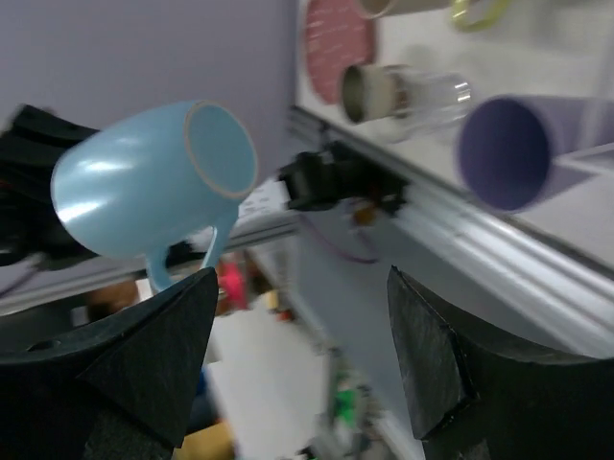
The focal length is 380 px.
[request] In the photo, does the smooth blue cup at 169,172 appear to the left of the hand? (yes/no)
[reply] yes
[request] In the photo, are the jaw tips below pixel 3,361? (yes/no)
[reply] no
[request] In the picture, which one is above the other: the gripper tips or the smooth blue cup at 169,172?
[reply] the smooth blue cup at 169,172
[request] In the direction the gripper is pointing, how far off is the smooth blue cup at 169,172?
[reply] 2.7 in
